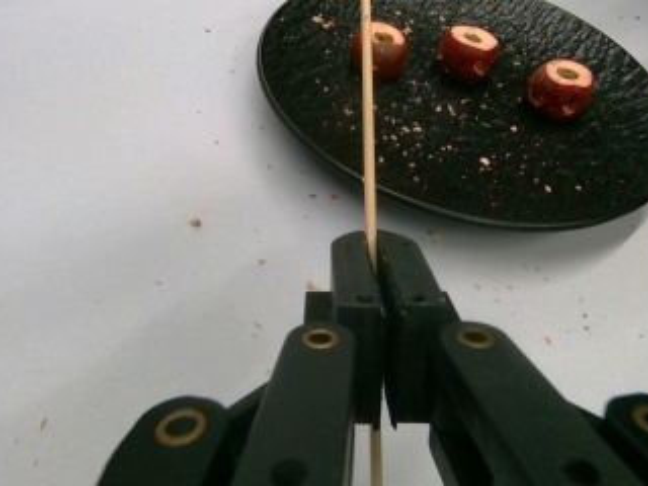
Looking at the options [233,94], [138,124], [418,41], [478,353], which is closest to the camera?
[478,353]

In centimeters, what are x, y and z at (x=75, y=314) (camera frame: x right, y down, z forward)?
(-8.5, 2.5, 15.0)

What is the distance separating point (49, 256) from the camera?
162mm

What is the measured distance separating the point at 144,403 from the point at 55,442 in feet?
0.084

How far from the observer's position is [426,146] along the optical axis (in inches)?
7.92

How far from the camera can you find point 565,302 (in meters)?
0.171

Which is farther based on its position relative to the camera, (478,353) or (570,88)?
(570,88)

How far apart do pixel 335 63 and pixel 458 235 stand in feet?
0.370

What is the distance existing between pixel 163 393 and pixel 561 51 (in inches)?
10.81

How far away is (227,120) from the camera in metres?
0.214

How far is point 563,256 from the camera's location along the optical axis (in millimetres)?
184

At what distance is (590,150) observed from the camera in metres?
0.208

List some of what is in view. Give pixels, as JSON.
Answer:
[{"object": "skewer", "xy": [367, 122]}]

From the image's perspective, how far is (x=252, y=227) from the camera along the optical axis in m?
0.178

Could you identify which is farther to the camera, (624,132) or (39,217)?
(624,132)

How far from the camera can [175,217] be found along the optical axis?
177mm

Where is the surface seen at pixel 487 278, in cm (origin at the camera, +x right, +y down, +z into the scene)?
(6.5, 1.4, 17.4)

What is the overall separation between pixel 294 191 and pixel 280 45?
0.082 m
